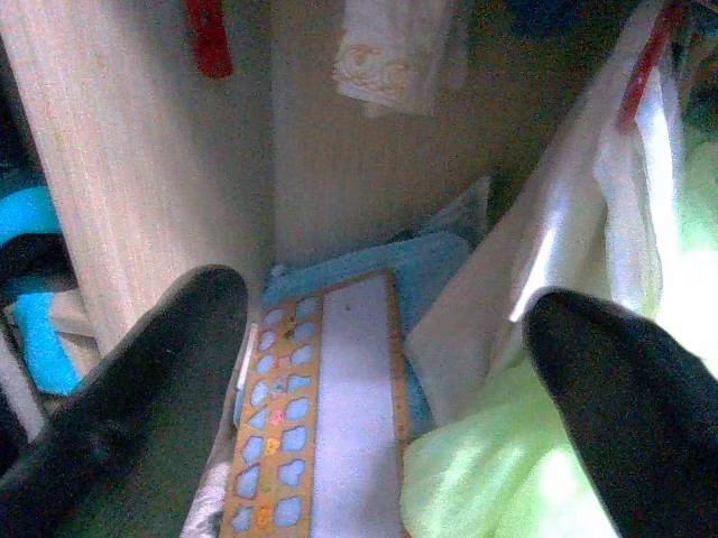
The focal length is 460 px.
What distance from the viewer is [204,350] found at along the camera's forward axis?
77 mm

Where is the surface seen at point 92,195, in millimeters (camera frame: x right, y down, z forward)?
(-159, -43, 269)

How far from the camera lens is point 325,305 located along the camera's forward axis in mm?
506

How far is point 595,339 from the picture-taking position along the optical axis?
0.253ft

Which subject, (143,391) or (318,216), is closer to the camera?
(143,391)

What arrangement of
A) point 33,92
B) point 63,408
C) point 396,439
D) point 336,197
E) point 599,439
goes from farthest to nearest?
1. point 336,197
2. point 396,439
3. point 33,92
4. point 599,439
5. point 63,408

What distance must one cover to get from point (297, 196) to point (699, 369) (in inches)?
21.85

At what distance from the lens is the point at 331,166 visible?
1.859 ft

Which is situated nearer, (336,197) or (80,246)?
(80,246)

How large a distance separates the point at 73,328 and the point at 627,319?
32.0 cm

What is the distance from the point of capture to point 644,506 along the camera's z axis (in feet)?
0.22

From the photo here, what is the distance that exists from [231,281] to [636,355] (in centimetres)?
7.3

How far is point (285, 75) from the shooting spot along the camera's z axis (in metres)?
0.50

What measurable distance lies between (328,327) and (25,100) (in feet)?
1.07

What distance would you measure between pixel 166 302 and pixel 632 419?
0.08 m

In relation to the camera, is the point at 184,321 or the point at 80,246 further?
the point at 80,246

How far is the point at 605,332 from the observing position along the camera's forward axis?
2.94 inches

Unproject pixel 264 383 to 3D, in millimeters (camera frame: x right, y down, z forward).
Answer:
(-99, 117, 462)

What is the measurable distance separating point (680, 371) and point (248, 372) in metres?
0.46

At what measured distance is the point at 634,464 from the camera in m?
0.07

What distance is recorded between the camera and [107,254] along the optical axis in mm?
287

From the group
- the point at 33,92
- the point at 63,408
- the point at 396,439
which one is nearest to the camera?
the point at 63,408

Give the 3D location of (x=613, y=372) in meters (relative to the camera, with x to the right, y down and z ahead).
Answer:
(0.040, 0.017, 0.072)
